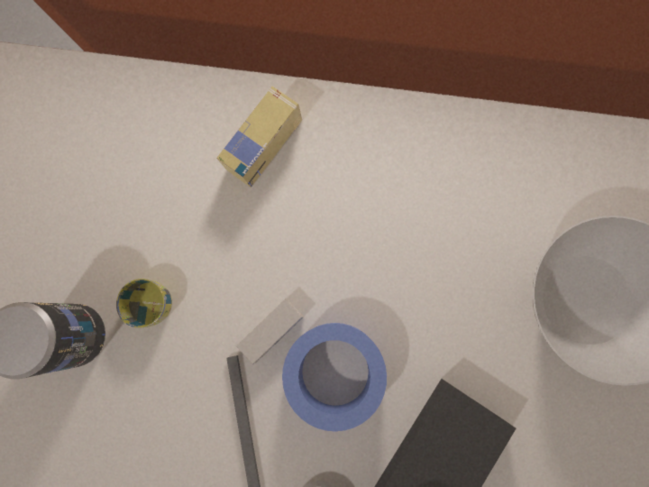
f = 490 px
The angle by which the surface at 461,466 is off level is 0°.
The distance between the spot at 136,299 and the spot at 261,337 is 16.1 cm.
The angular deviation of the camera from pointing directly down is 8°.
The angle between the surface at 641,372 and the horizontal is 67°.
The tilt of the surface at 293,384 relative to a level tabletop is 1°.
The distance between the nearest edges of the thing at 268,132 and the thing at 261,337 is 14.3 cm.
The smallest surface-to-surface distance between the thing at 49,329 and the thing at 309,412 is 21.8 cm.
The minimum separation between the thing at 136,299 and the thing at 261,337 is 9.1 cm.
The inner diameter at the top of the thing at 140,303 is 5.3 cm.
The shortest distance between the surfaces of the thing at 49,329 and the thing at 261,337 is 16.0 cm.
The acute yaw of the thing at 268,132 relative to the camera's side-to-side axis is 54°.
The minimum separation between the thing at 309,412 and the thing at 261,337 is 1.5 cm.
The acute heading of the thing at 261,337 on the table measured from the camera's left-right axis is 44°.
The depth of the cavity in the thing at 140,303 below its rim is 2.7 cm.
